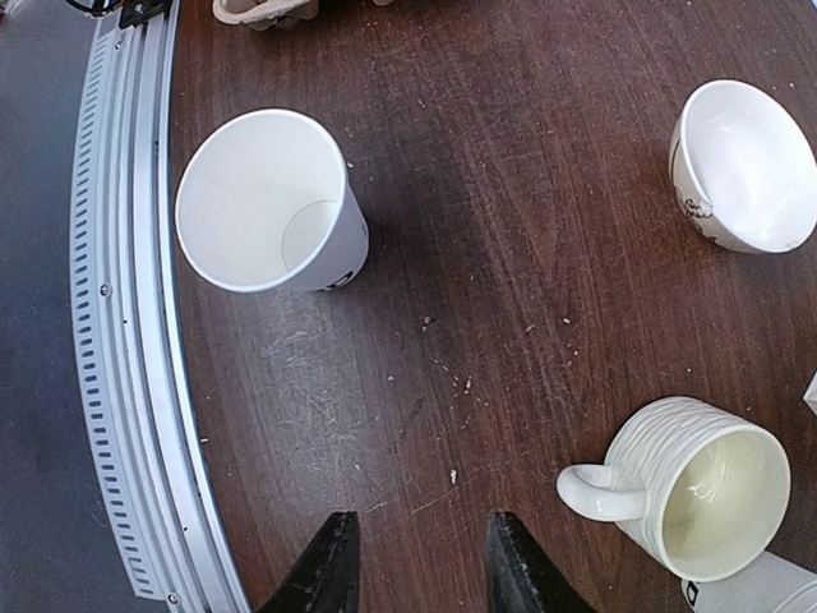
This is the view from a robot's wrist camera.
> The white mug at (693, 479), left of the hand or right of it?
right
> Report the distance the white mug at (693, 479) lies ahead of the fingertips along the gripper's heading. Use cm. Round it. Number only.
11
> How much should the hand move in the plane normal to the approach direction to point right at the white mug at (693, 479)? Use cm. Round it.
19 right, 12 down
